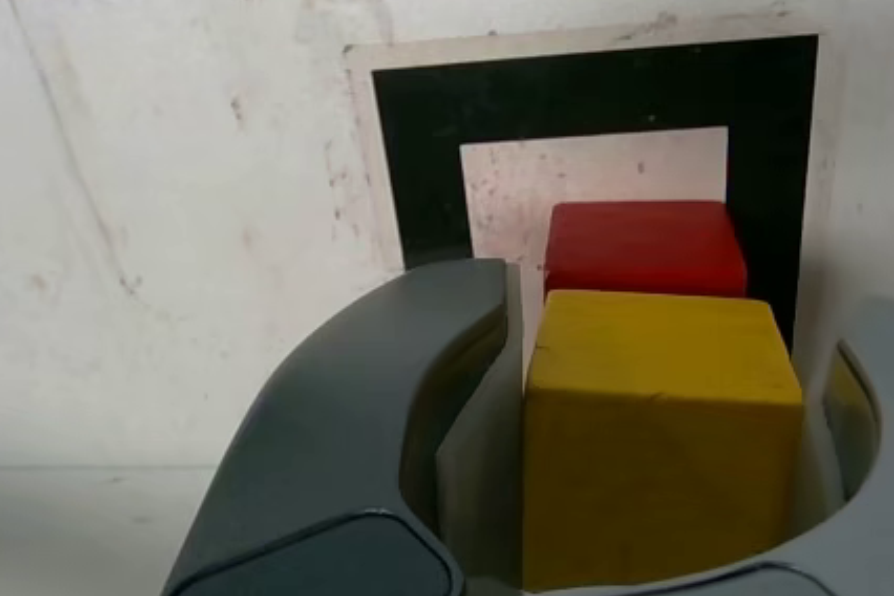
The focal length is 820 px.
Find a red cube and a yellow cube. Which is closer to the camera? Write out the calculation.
Red cube: pixel (647, 250), depth ≈ 16.7 cm
Yellow cube: pixel (660, 435), depth ≈ 11.3 cm
Comparison: 11.3 < 16.7
Answer: yellow cube
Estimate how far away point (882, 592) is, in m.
0.063
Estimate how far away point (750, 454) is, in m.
0.112
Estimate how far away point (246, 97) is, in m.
0.189
